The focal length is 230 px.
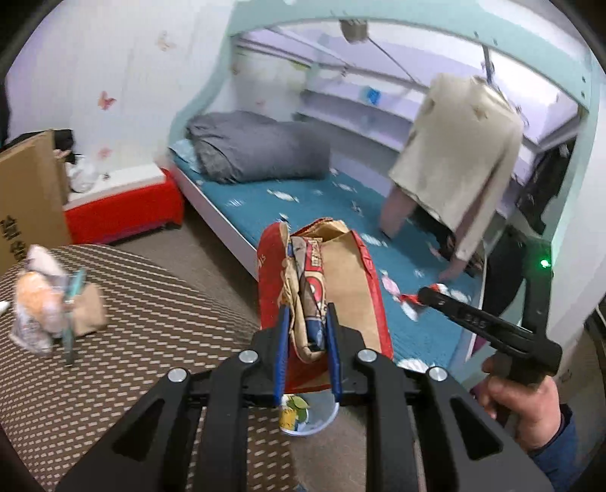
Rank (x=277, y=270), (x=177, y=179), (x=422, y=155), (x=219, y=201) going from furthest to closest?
(x=177, y=179) > (x=219, y=201) > (x=422, y=155) > (x=277, y=270)

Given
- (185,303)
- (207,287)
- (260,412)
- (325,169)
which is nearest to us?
(260,412)

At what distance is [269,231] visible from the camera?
0.16 meters

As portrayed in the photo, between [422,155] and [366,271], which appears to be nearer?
[366,271]

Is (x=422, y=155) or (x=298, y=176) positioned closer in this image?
(x=422, y=155)

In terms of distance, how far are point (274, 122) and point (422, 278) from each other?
1.36 m

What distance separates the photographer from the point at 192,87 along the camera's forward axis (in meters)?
1.14

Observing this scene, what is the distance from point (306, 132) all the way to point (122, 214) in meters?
1.26

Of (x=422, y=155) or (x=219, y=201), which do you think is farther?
(x=219, y=201)

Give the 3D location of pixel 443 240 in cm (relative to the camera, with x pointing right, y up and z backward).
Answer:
(84.4, 7.1, -124.0)

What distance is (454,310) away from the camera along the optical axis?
0.16 meters

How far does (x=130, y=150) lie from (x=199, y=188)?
68.6cm

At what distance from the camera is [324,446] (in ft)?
2.15

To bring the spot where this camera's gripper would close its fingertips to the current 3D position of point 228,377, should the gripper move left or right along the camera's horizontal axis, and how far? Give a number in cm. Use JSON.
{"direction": "left", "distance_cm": 2.5}

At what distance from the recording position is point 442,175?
2.318ft

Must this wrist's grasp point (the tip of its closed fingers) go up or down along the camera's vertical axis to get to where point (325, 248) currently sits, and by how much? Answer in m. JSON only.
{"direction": "up", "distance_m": 0.037}

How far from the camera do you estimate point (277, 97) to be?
5.403ft

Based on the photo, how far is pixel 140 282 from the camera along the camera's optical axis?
246mm

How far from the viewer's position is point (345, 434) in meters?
0.71

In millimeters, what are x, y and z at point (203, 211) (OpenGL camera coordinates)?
(-520, 211, -1103)

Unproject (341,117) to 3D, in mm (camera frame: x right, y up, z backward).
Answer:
(293, 1092, -1647)

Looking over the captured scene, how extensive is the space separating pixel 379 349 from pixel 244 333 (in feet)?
0.70

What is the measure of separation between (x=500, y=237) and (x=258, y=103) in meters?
2.01

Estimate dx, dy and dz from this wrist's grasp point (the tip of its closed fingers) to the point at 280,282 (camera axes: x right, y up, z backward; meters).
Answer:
(-0.014, 0.018, 0.000)

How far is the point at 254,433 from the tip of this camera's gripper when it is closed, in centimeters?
13.8

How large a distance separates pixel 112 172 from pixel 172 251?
0.71m

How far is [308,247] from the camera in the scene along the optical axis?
136 mm
